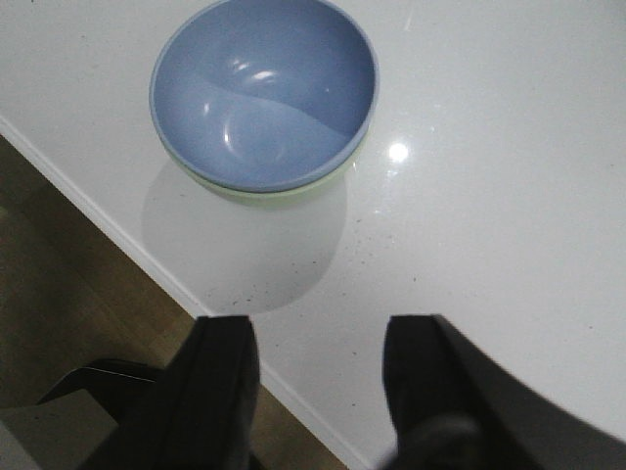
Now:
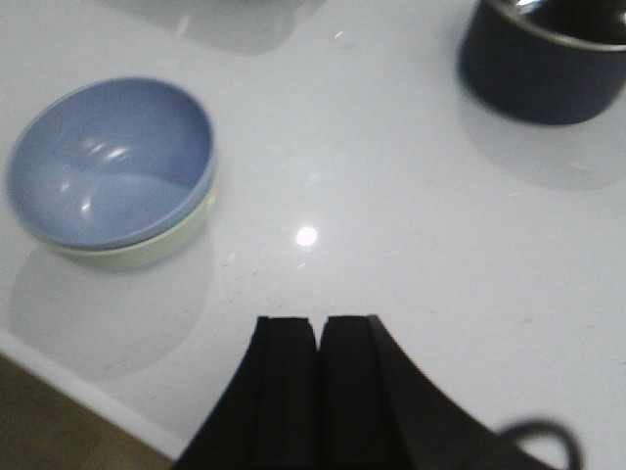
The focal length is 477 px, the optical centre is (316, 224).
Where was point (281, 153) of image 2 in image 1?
[436, 98]
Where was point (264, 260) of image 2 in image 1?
[401, 224]
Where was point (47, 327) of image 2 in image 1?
[180, 249]
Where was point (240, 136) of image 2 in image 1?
[392, 70]
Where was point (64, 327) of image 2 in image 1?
[195, 253]
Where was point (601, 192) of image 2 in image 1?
out of view
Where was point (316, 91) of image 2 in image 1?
[488, 25]
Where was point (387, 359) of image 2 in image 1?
on the gripper
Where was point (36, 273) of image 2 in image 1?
[172, 190]
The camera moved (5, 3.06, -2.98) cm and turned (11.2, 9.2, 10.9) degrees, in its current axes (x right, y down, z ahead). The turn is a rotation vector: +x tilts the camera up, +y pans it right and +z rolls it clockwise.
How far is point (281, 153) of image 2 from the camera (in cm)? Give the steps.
In image 1: (436, 98)
Lens distortion: small
Without the rotation = (436, 98) rotated by (-11.2, -9.2, -10.9) degrees = (339, 183)
Parallax in x = 339 − 281 = 58 px
Pixels from centre = 339 − 316 = 23 px
Depth = (focal length × move right − pixels from centre × move ahead) / parallax = (477 × 5 − 23 × (-2.98)) / 58 = (2385 − (-68.54)) / 58 = 2453.54 / 58 = 42.3 cm
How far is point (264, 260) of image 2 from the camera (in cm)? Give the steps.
In image 1: (401, 224)
Lens distortion: small
Without the rotation = (401, 224) rotated by (-11.2, -9.2, -10.9) degrees = (332, 308)
Parallax in x = 332 − 264 = 68 px
Pixels from centre = 332 − 316 = 16 px
Depth = (focal length × move right − pixels from centre × move ahead) / parallax = (477 × 5 − 16 × (-2.98)) / 68 = (2385 − (-47.68)) / 68 = 2432.68 / 68 = 35.8 cm
